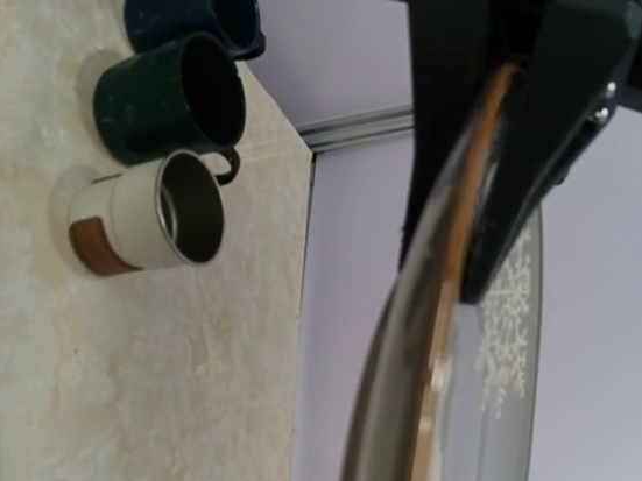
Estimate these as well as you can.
Is the cup too wide to fit in a gripper that opens to 0.03 m?
1. Yes 2. No
1
Must the cup go left or right to be in the horizontal centre of the picture?
1. right 2. left
1
If the robot picked up the navy mug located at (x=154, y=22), which way would it have to carry it in the image to reach the cup, down or up?
1. down 2. up
1
